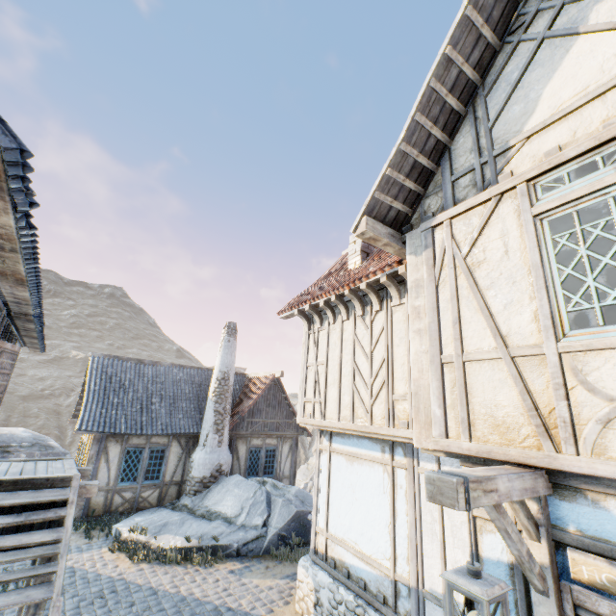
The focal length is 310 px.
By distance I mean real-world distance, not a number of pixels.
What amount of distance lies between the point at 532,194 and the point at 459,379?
7.06ft

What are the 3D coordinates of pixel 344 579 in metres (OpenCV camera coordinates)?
(0.74, 5.58, 6.32)

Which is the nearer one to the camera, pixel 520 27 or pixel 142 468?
pixel 520 27

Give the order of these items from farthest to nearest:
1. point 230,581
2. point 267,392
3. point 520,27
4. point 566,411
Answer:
1. point 267,392
2. point 230,581
3. point 520,27
4. point 566,411

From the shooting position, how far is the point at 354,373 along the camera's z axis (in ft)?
21.9

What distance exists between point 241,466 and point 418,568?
421 inches

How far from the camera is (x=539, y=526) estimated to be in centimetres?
269

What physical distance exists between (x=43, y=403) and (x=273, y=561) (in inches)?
1835

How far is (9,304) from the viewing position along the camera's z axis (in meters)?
5.75

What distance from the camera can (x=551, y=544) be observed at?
266 centimetres

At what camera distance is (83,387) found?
1405cm

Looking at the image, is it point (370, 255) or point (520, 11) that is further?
point (370, 255)

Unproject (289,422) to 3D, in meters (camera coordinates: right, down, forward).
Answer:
(-0.98, 5.93, 16.02)

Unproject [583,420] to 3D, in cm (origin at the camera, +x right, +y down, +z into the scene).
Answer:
(229, 93, 256)

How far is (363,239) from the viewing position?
4824 millimetres

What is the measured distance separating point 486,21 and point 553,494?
222 inches

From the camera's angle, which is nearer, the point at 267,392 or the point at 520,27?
the point at 520,27

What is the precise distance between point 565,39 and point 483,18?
1.07 m

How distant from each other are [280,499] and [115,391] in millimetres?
8105

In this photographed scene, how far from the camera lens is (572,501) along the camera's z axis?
2.65 m

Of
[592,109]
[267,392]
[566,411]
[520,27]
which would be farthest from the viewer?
[267,392]

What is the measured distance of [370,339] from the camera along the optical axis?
6.46 metres

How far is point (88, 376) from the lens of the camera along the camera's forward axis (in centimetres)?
1278
